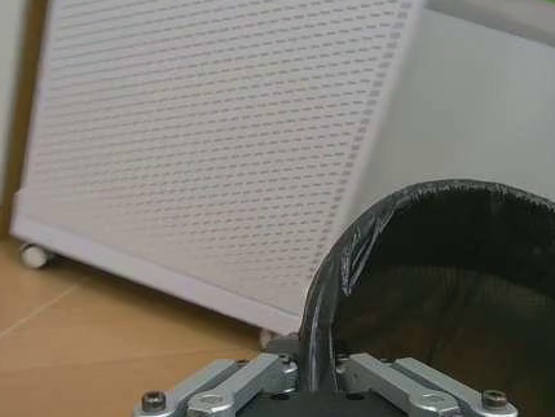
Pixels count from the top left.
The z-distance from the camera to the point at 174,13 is 30.8in.
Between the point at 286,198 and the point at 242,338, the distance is 11.2in.
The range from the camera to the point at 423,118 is 49.4in.
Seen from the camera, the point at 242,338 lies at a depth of 36.1in.
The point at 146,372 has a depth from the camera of 29.7in.
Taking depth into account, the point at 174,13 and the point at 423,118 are 27.7in apart.
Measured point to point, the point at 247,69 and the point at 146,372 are 18.9in apart.
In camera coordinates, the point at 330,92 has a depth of 30.1in.
